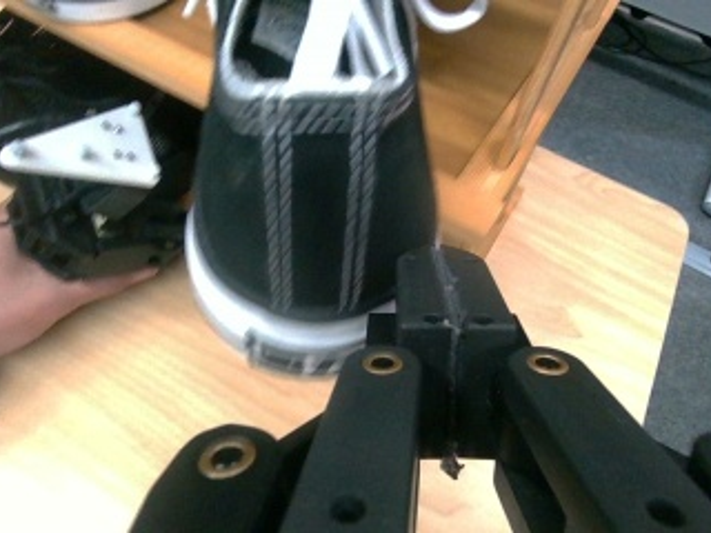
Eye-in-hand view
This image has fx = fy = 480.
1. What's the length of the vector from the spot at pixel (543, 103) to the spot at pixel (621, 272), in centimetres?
25.0 centimetres
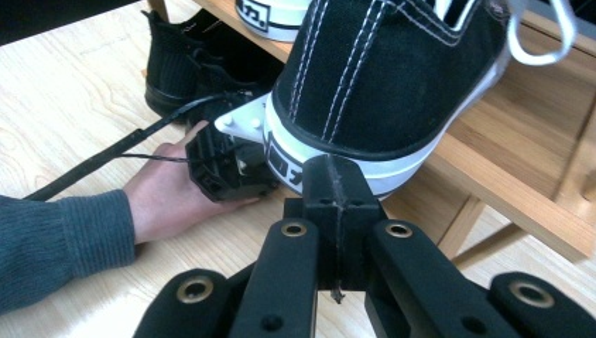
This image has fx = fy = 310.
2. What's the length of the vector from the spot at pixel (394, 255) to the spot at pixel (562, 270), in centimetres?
41.4 centimetres
